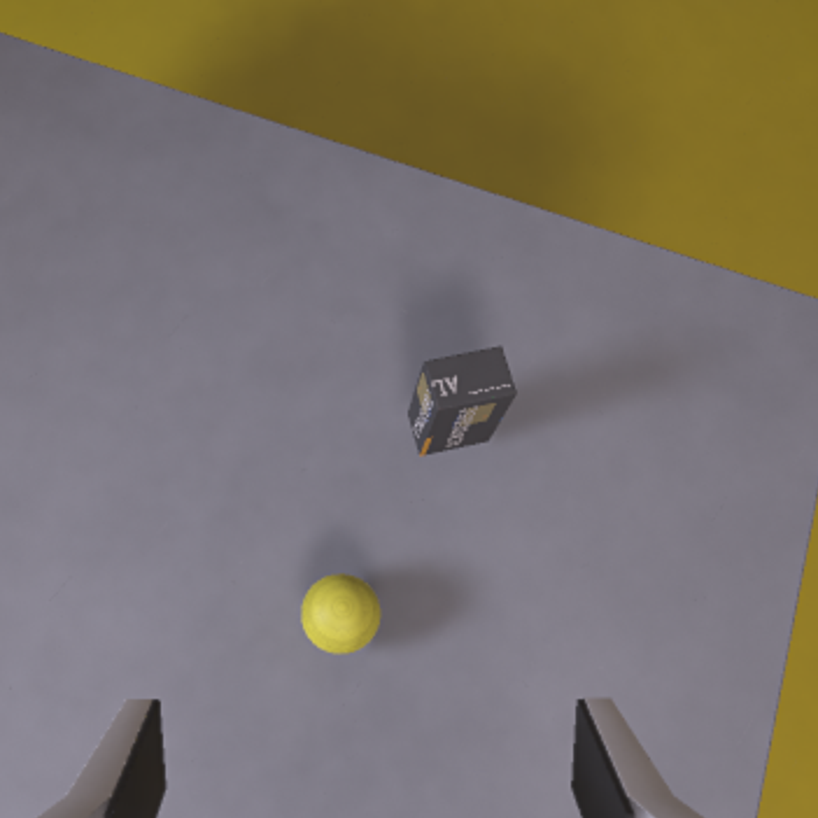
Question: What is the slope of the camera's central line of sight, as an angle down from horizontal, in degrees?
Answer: 67

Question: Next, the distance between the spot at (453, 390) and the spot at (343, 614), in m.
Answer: 0.129

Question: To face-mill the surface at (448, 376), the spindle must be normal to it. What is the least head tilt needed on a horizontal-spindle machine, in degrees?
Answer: 90

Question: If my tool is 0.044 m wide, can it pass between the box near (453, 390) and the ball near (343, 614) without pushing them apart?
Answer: yes

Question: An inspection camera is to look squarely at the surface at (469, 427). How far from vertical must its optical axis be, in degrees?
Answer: 90

